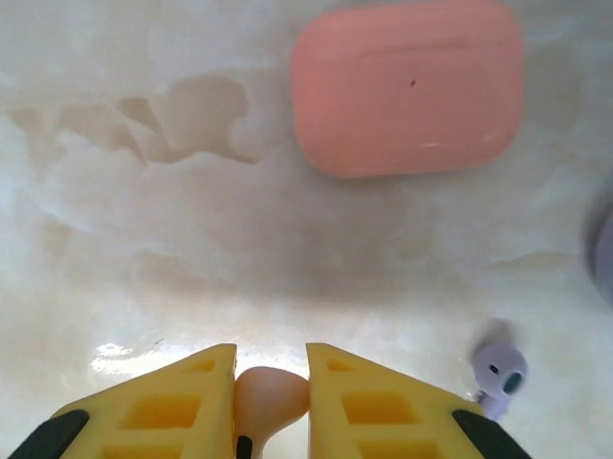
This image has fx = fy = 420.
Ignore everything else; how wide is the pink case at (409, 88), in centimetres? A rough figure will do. I'd say 6 cm.
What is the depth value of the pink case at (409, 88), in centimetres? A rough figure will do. Around 10 cm.
